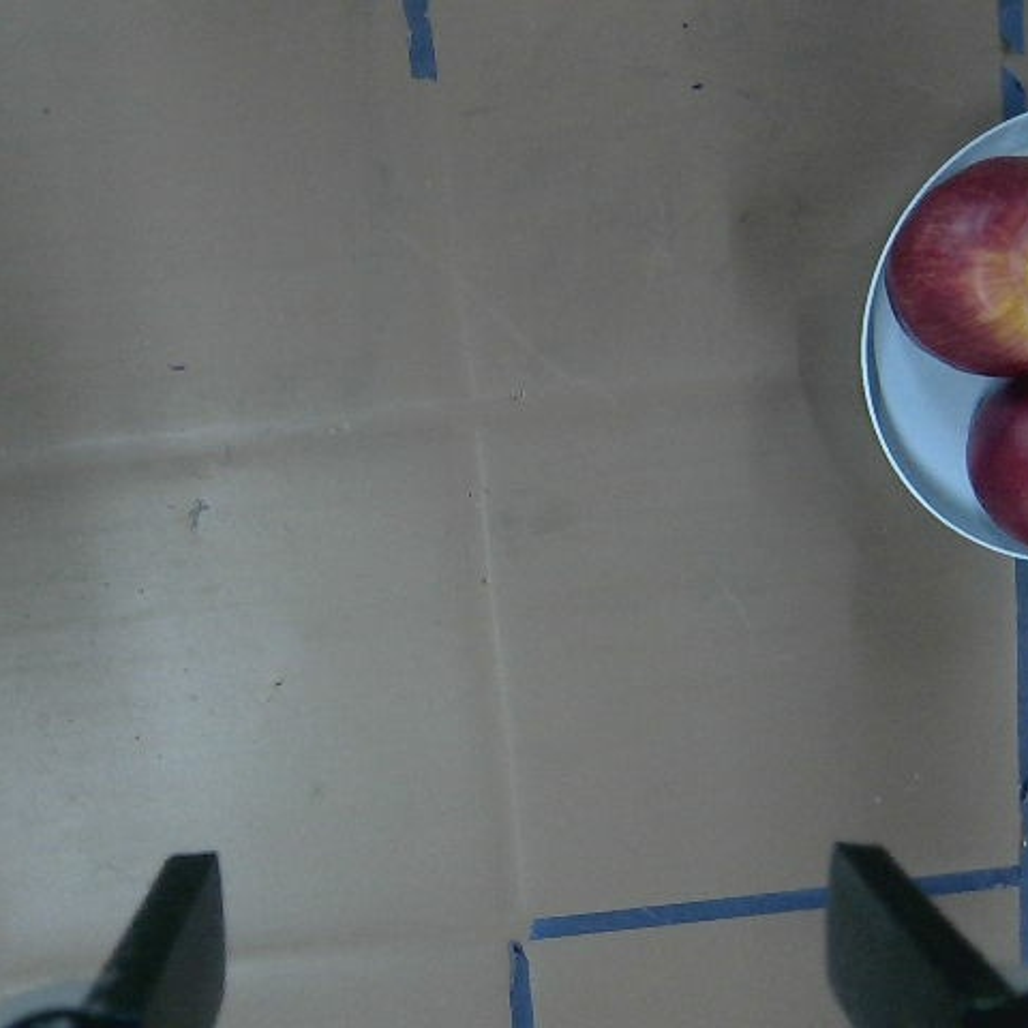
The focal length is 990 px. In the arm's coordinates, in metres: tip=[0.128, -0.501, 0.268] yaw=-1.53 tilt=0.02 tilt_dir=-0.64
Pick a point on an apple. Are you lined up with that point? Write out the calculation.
Apple: pixel (1005, 277)
Going straight down, the gripper lands at: (470, 595)
Offset right in the picture ≈ 0.185 m
Offset up in the picture ≈ 0.120 m
Picture right, in the arm's axes = (cos(yaw), sin(yaw)) = (cos(-1.53), sin(-1.53)) = (0.041, -0.999)
Picture up, in the arm's axes = (-sin(yaw), cos(yaw)) = (0.999, 0.041)
Move = offset right × picture right + offset up × picture up = 0.185 × (0.041, -0.999) + 0.120 × (0.999, 0.041) = (0.127, -0.180) m
New position = tip + move = (0.128, -0.501) + (0.127, -0.180) = (0.255, -0.681) m
Distance to move = √(0.127² + (-0.180)²) = 0.220 m
Lined up (within 0.02 m)? 0.220 ≥ 0.02, so no
